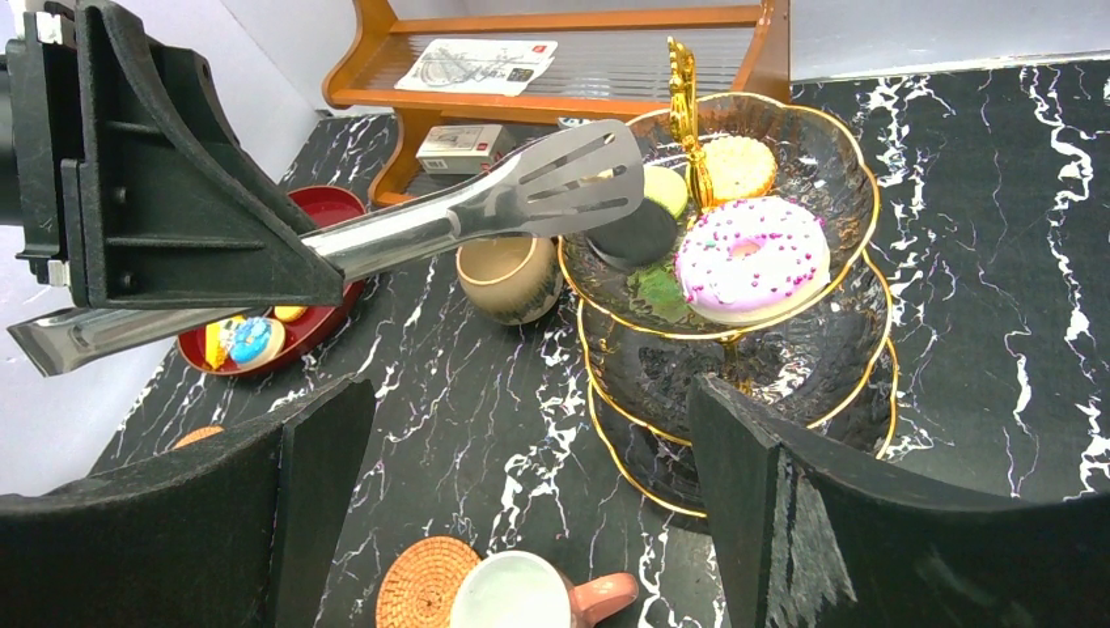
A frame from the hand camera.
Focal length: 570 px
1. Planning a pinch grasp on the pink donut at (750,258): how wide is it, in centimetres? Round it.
7 cm
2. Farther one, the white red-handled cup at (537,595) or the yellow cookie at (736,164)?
the white red-handled cup
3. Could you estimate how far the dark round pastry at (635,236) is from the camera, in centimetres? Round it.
29 cm
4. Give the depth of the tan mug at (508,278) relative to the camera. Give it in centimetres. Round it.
52 cm
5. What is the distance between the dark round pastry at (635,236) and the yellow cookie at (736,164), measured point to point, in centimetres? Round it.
7 cm
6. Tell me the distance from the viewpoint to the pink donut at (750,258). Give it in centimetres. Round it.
25 cm
